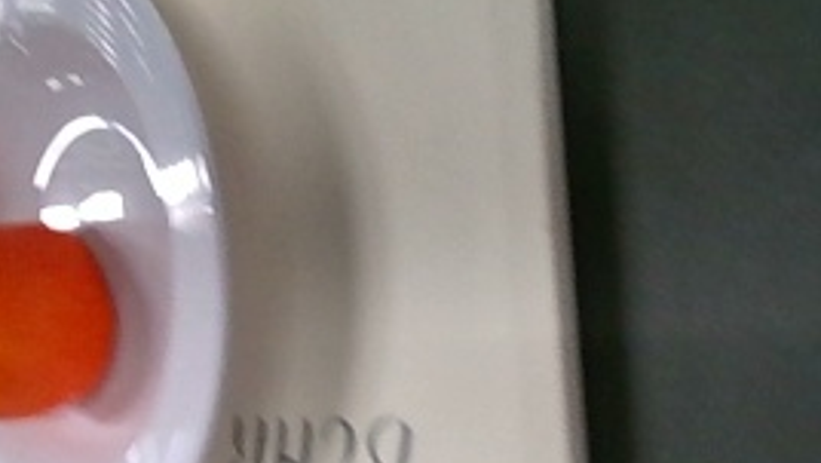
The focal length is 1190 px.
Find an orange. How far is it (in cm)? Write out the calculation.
Location: (7, 317)
Opposite edges: (10, 225), (10, 415)
Size in pixels = 415 - 225 = 190 px
True size ≈ 6.5 cm
Depth = focal length × true size / size in pixels = 1190 × 6.5 / 190 = 40.7 cm
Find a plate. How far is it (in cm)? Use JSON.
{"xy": [41, 102], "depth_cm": 44.1}
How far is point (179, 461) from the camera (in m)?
0.361
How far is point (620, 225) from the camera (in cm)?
27.9
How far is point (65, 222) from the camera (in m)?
0.444
